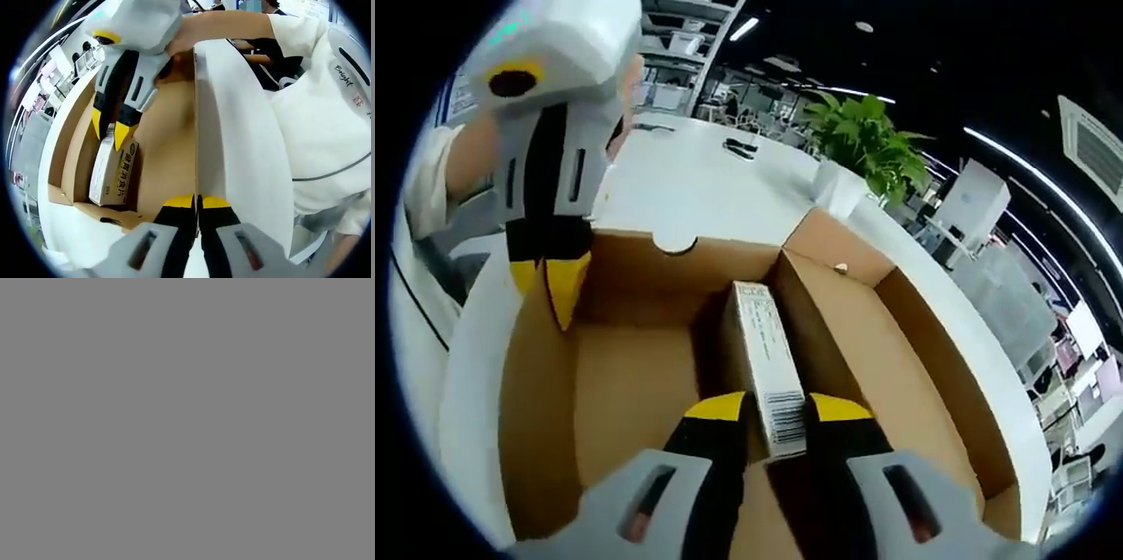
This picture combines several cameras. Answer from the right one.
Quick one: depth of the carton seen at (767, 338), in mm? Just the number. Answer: 143
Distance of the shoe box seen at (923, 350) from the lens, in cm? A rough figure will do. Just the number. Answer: 21
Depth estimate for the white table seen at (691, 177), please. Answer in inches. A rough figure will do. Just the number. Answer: 18
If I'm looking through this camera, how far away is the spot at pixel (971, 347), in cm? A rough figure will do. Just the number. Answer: 41
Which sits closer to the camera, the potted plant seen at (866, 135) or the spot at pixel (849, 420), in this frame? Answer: spot at pixel (849, 420)
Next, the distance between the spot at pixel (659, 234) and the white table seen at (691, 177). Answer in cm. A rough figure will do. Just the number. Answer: 24
